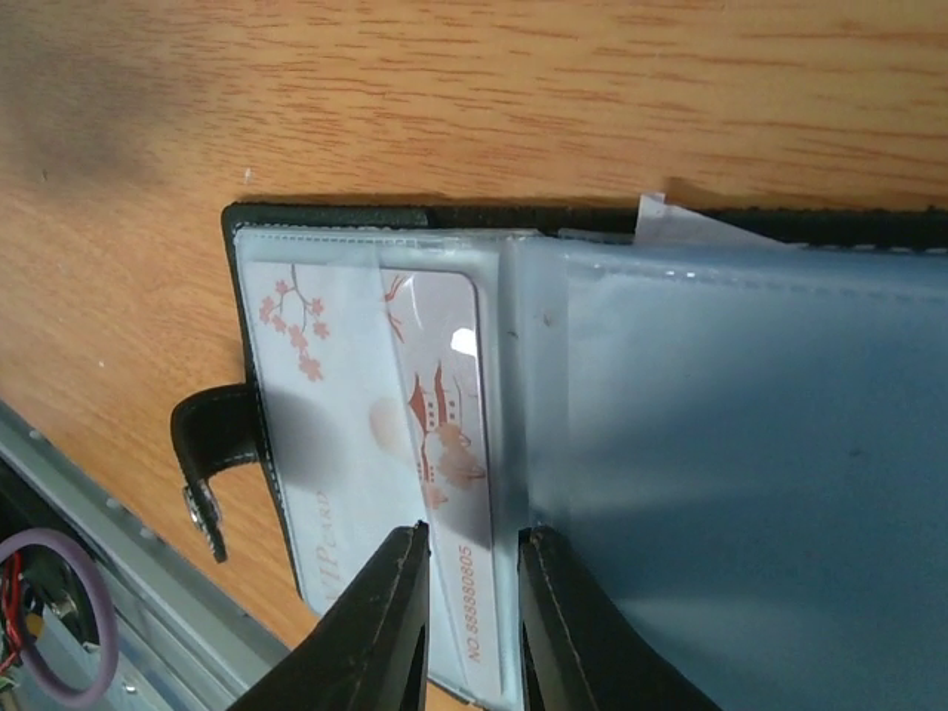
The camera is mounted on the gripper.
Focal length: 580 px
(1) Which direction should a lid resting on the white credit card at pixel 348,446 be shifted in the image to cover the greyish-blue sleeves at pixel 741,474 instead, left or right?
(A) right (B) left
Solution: (A)
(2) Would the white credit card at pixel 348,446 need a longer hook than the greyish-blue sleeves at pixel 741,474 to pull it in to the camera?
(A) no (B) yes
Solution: (B)
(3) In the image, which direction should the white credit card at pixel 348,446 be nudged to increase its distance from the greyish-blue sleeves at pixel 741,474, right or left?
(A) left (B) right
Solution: (A)
